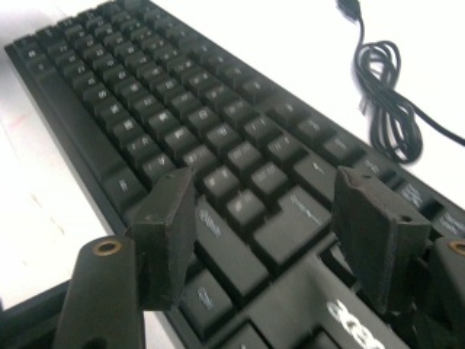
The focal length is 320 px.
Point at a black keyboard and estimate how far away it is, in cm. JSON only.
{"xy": [156, 105], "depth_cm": 19.2}
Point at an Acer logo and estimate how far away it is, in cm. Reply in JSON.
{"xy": [355, 329], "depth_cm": 11.4}
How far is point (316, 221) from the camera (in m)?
0.137
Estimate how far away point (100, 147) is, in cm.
17.6
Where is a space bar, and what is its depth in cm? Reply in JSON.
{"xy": [96, 149], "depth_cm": 17.6}
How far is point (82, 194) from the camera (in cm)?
18.1
